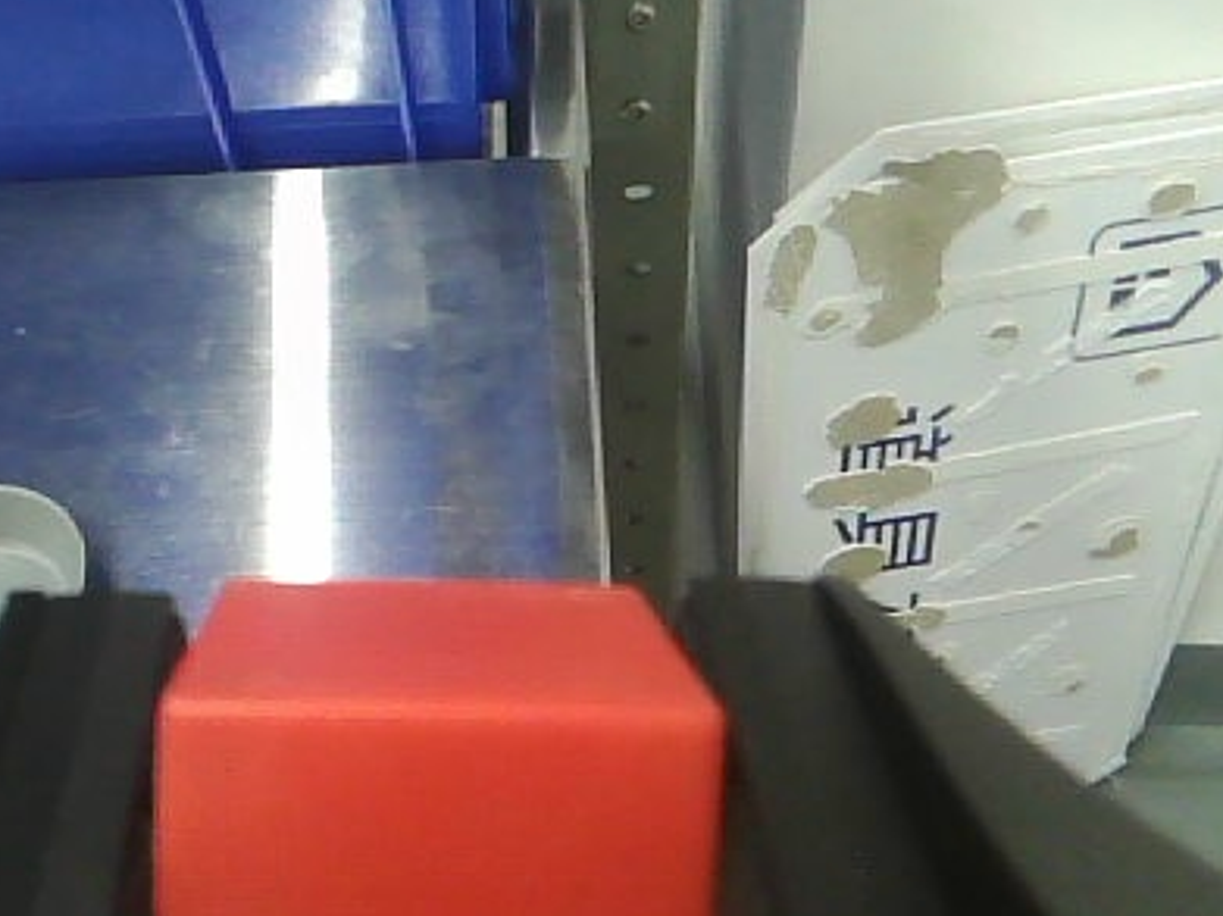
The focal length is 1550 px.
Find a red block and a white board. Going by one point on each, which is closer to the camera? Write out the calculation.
Red block: at (445, 823), depth: about 8.9 cm
White board: at (1055, 392), depth: about 90.0 cm
Depths: 8.9 < 90.0
Closer to the camera: red block
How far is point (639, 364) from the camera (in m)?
0.81
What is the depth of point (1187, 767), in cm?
118.9
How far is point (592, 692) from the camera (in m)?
0.09
